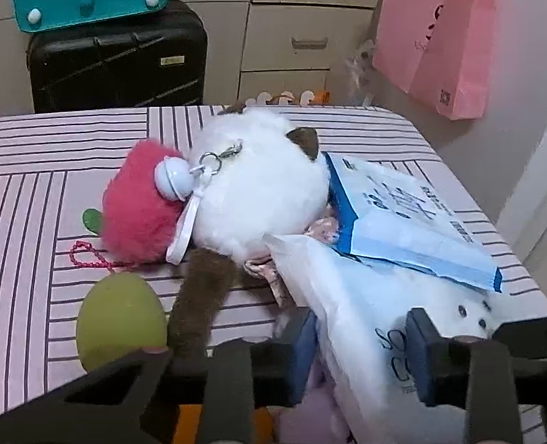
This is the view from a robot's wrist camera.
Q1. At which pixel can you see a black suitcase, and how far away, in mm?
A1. [117, 59], 776mm

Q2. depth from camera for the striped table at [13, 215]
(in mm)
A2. 247mm

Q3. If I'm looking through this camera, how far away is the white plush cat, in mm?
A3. 205mm

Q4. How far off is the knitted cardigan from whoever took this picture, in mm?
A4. no knitted cardigan in view

